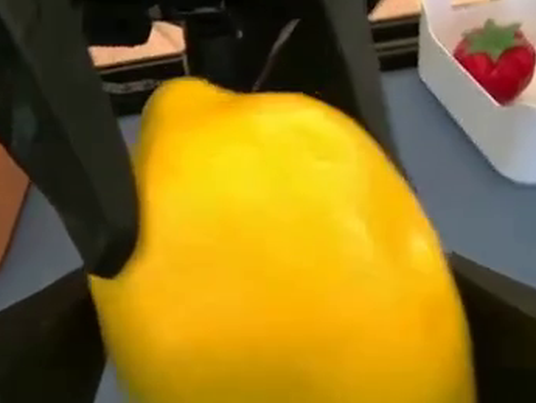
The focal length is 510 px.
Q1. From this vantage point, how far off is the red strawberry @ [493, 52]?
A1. Approximately 40.8 centimetres

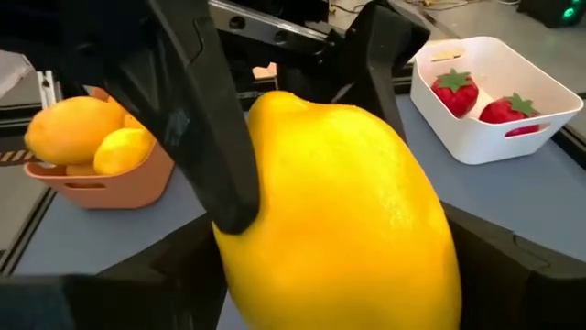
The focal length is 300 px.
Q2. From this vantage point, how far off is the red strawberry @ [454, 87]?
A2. Approximately 41.6 centimetres

